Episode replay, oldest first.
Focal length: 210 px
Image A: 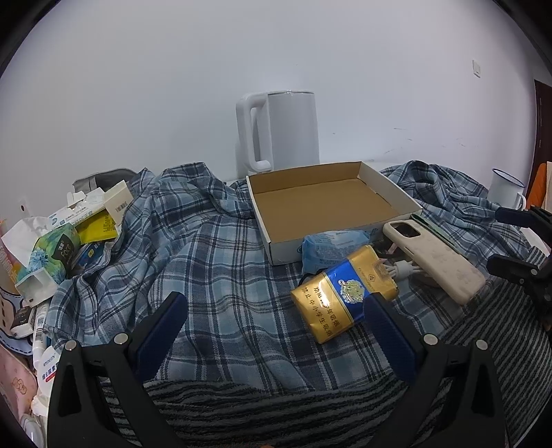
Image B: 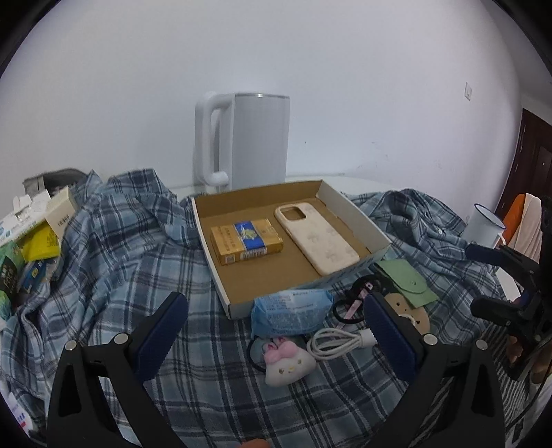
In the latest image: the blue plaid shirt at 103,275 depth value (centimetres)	20.7
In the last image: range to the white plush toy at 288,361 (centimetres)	15.6
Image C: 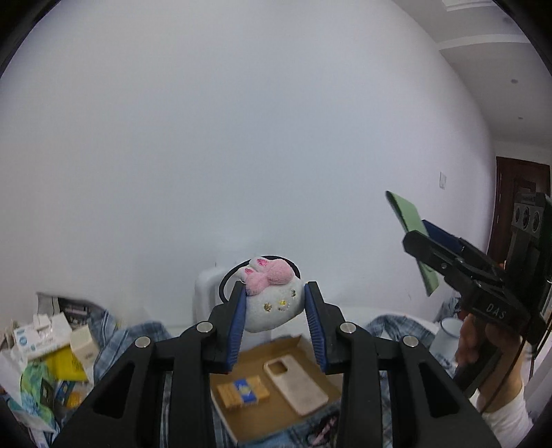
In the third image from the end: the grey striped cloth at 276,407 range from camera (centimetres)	9.9
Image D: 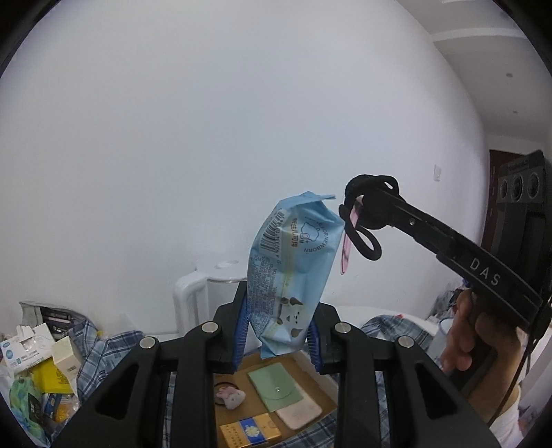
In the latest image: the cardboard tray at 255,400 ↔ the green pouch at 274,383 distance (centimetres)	4.9
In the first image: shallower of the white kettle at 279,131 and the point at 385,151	white kettle at 279,131
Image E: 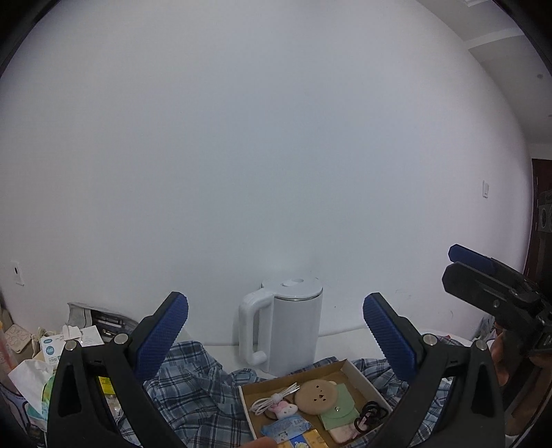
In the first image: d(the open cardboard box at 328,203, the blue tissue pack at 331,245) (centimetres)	14.9
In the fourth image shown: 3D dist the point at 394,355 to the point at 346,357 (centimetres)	2.0
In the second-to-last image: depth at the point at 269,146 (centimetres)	46.3
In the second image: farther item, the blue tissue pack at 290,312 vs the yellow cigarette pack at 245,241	yellow cigarette pack
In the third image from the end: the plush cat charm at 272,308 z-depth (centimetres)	11.0
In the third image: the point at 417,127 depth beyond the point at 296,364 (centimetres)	30.7
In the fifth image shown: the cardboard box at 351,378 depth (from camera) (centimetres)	35.8
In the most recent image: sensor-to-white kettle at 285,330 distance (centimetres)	38.7
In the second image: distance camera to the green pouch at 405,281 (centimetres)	23.8
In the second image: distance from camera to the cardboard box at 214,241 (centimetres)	26.9
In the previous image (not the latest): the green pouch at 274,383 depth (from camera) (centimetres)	32.2
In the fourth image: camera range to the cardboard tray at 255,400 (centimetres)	29.5
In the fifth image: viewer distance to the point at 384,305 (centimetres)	8.9
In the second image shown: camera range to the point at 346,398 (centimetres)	14.3
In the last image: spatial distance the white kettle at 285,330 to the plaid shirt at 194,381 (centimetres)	21.7
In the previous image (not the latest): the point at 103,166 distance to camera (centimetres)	31.5
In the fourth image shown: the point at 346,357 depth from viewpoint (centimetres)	6.2
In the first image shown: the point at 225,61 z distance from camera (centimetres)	38.0
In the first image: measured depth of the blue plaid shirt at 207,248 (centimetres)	27.5
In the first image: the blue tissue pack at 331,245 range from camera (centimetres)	22.2
